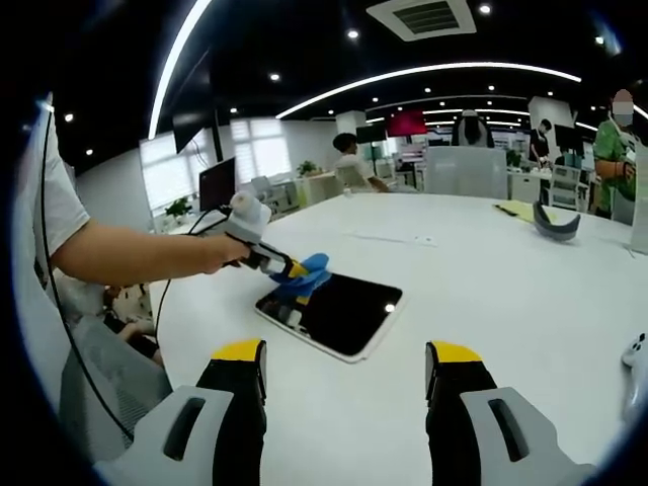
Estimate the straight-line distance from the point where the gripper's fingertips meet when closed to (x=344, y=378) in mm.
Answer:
124

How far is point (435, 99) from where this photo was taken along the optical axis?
4160 millimetres

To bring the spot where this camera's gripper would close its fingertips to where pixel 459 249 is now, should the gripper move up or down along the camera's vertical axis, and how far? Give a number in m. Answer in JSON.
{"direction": "up", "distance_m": 0.052}

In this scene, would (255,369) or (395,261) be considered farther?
(395,261)

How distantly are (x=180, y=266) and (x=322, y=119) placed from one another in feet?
21.498

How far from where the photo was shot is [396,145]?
427.3 centimetres

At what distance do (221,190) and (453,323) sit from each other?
1018 mm

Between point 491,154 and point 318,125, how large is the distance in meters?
5.803

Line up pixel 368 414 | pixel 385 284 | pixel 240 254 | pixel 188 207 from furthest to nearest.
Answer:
pixel 188 207 > pixel 385 284 > pixel 240 254 > pixel 368 414

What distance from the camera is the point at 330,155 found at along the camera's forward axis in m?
5.932

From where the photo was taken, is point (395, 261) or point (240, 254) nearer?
point (240, 254)

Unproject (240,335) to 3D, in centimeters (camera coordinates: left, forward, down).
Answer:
(15.6, 29.6, 14.0)

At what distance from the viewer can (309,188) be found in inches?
152.53

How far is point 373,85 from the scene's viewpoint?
373.7 centimetres

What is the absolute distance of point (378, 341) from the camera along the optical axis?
9.92 inches

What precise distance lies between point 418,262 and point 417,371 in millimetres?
255

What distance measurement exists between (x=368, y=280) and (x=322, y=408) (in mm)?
251

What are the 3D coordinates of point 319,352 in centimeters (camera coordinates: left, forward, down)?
(2.4, 25.2, 13.5)

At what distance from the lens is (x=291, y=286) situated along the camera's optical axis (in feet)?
1.299

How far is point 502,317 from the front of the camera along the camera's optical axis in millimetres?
227

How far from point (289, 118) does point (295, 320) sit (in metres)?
5.915

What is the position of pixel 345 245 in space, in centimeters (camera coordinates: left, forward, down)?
(-2.1, 56.6, -0.7)

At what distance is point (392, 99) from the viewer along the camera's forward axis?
4502 millimetres

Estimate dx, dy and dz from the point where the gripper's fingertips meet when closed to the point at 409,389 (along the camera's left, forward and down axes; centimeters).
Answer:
(-6.4, 5.2, 9.3)

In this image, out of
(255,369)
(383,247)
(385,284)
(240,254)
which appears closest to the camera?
(255,369)

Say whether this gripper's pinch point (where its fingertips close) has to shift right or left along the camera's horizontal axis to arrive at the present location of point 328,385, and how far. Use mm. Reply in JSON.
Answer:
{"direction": "left", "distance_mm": 22}

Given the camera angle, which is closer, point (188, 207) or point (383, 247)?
point (383, 247)
